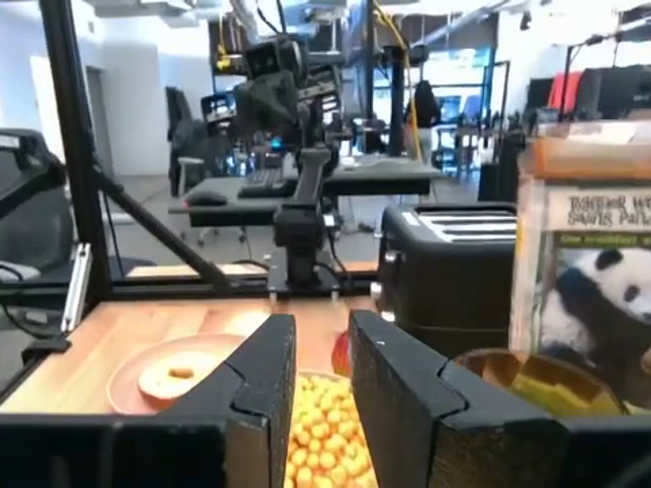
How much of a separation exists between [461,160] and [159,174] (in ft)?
11.861

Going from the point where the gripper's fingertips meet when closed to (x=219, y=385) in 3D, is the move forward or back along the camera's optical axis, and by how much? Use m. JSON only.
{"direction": "back", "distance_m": 0.044}

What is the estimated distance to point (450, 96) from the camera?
17.243ft

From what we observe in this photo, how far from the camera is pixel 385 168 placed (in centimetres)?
132.0

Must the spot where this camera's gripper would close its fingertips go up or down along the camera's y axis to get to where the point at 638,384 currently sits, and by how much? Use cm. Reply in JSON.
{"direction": "down", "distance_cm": 8.3}

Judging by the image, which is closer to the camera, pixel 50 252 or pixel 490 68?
pixel 50 252

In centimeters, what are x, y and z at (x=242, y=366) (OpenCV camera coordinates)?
(-1.4, 2.0, 7.2)

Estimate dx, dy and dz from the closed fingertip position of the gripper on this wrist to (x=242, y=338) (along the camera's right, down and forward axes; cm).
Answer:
(-11.2, 10.7, 47.2)

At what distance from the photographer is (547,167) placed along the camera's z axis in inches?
13.02

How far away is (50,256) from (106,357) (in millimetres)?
1675

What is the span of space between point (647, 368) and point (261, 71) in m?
0.504

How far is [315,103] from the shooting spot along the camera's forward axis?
0.571 meters

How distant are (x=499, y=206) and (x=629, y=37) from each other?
15.895 ft

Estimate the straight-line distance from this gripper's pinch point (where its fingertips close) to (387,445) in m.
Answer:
0.033

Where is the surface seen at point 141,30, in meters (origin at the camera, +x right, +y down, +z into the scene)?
(-2.151, -2.503, 4.955)

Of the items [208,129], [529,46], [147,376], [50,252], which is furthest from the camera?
[529,46]

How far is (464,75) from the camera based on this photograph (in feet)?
17.430

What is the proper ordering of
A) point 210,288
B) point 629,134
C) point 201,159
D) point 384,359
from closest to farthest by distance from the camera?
point 384,359 → point 629,134 → point 210,288 → point 201,159

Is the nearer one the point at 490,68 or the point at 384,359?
the point at 384,359

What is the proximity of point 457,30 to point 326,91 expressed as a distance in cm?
546.0

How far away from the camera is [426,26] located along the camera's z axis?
5.312m

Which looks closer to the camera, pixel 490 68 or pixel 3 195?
pixel 3 195

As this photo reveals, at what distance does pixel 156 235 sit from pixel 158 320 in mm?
147

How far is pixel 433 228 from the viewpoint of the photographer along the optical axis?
0.586m

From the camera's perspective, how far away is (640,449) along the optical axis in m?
0.039

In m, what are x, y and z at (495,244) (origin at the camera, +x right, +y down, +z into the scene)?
(0.190, 0.001, 0.516)

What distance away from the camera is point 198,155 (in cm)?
415.7
